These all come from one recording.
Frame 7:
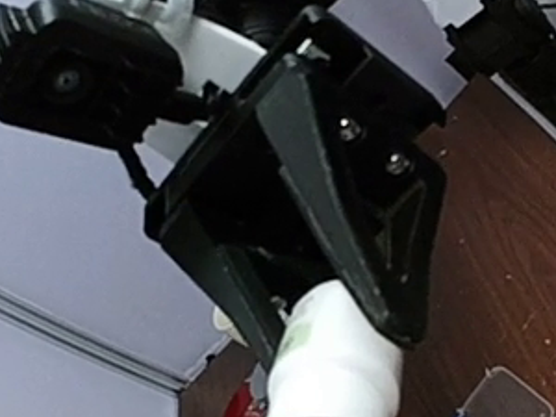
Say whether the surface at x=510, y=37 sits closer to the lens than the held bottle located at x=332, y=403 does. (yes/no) No
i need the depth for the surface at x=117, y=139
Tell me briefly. Looks like 7.1 inches.
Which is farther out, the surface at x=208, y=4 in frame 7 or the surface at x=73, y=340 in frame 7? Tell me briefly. It would be the surface at x=73, y=340 in frame 7.
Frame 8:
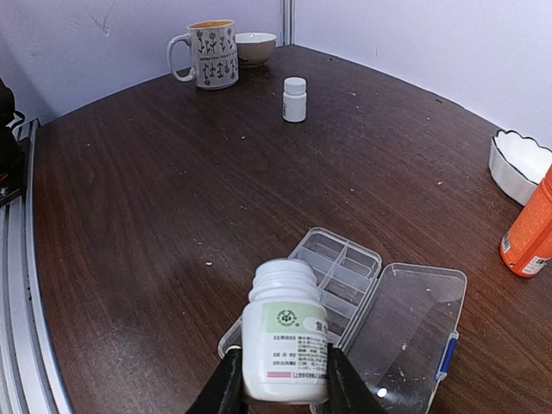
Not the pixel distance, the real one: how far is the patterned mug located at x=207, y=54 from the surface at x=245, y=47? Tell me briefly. It's about 4.8 inches.
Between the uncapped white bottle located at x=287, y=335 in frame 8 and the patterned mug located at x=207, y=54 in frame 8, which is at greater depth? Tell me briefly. The patterned mug lies farther out.
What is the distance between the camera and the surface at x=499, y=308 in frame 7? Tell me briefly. The surface at x=499, y=308 in frame 7 sits about 21.4 inches away.
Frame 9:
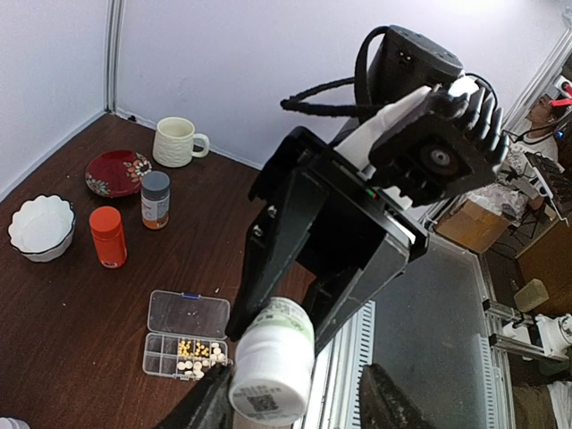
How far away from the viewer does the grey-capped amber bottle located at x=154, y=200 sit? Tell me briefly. The depth is 19.0 inches.
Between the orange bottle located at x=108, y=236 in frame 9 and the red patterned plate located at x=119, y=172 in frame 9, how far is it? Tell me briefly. Looks like 10.3 inches.
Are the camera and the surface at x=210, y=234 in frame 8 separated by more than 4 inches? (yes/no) Yes
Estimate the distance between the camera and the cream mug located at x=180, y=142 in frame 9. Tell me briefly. It's roughly 24.5 inches from the lens.
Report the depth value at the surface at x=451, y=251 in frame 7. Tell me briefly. 25.2 inches from the camera.
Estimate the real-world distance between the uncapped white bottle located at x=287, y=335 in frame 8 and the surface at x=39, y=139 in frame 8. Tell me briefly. Estimated: 23.0 inches.
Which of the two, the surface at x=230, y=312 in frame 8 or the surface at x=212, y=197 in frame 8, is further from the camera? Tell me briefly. That's the surface at x=212, y=197 in frame 8.
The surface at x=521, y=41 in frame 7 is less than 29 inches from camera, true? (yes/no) Yes
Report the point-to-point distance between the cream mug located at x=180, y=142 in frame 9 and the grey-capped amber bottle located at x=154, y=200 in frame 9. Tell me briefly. Roughly 7.8 inches in a straight line.
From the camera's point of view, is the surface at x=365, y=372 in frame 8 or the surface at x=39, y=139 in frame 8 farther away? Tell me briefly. The more distant is the surface at x=39, y=139 in frame 8.
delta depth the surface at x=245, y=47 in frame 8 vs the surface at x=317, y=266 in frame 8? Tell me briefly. Something like 12.6 inches.
